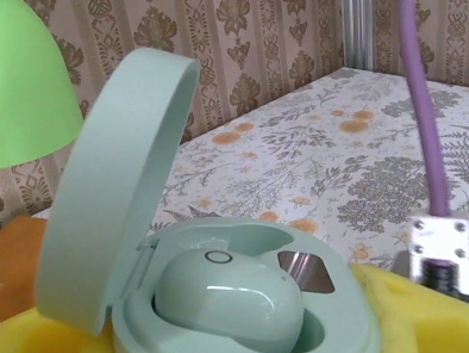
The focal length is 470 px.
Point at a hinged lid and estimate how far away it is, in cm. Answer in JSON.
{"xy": [117, 173], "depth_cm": 5.9}
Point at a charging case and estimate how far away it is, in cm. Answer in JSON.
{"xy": [100, 262], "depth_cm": 6.0}
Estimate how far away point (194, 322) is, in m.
0.066
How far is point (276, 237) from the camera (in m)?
0.093
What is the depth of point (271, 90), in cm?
80.2
